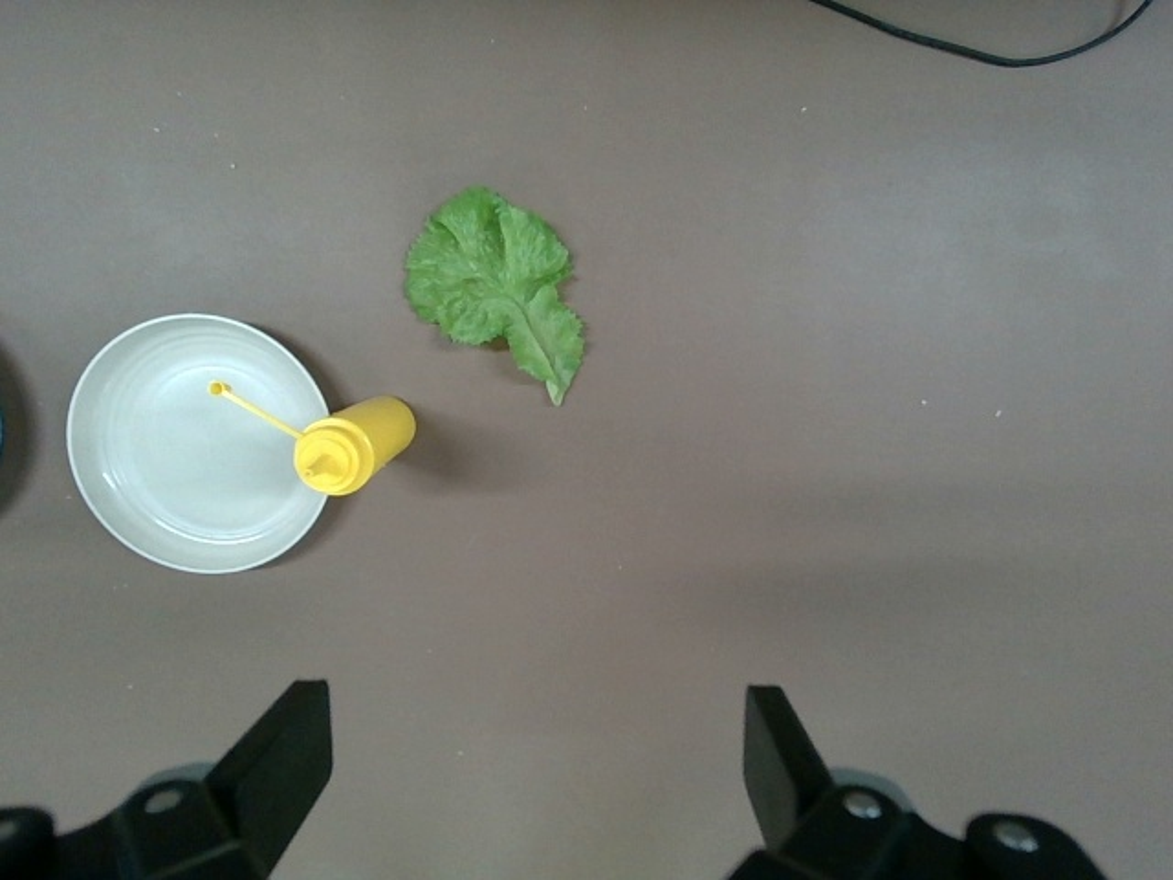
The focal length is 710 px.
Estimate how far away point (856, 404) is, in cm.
57.7
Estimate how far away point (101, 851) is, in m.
0.10
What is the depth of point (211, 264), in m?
0.54
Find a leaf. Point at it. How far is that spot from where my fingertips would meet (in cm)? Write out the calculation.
Where the fingertips would meet: at (544, 701), depth ≈ 16.4 cm
Leaf: at (486, 261), depth ≈ 53.4 cm
Forward = object depth - fingertip depth = 53.4 - 16.4 = 37.0 cm
Right of the fingertips ≈ -6.8 cm
Down from the fingertips ≈ -19.6 cm
Distance = √(forward² + right² + down²) = √(37.0² + (-6.8)² + (-19.6)²) = 42.4 cm
